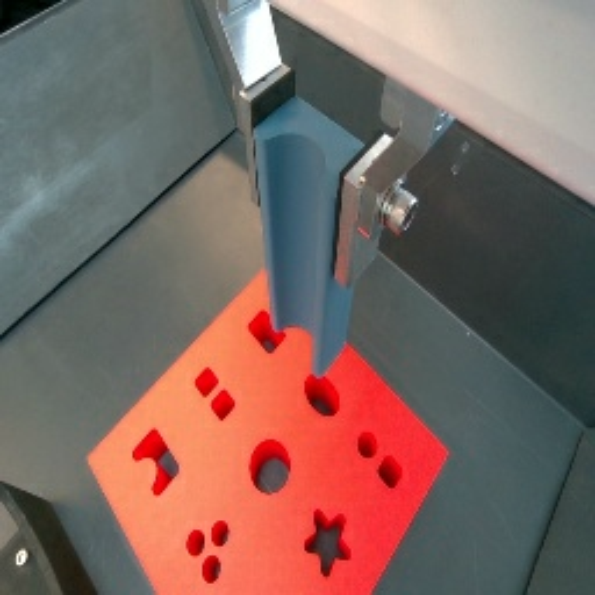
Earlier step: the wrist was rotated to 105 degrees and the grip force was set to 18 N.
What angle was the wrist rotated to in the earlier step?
105 degrees
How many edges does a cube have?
12 edges
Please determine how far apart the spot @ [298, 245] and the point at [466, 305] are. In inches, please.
~12.4 in
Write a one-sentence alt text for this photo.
A metal gripper holds a blue grooved block above a red board with cutouts of various shapes.
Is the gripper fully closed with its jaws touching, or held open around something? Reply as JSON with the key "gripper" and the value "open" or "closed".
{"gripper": "open"}
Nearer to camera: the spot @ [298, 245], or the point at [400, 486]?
The spot @ [298, 245]
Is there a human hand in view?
No, there isn't.
